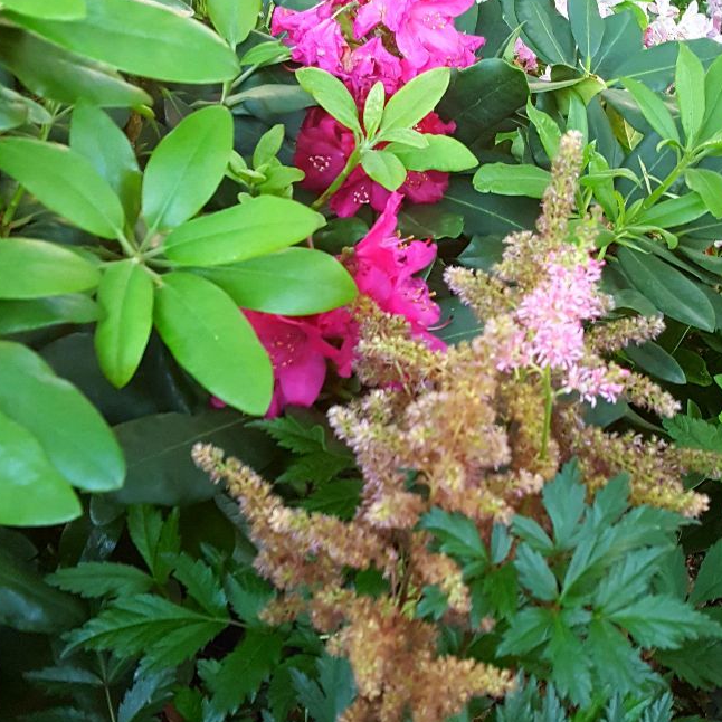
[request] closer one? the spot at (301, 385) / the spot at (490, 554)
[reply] The spot at (490, 554).
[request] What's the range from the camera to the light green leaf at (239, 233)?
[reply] 953 mm.
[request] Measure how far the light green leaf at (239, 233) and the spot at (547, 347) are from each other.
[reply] 184 mm.
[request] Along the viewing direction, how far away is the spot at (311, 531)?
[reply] 903 mm.
